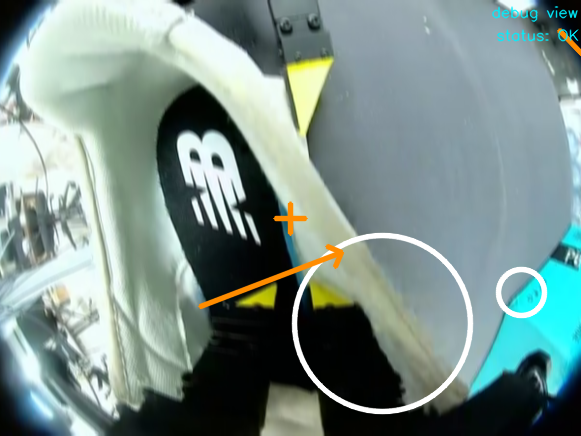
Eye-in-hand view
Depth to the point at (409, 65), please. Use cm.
About 9 cm
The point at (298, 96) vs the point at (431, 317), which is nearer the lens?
The point at (298, 96)
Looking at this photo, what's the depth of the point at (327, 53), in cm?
About 6 cm
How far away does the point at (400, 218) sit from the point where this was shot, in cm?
About 12 cm
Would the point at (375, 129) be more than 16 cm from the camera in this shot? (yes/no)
No
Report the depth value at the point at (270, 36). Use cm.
About 10 cm
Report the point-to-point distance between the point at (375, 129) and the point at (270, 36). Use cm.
About 10 cm
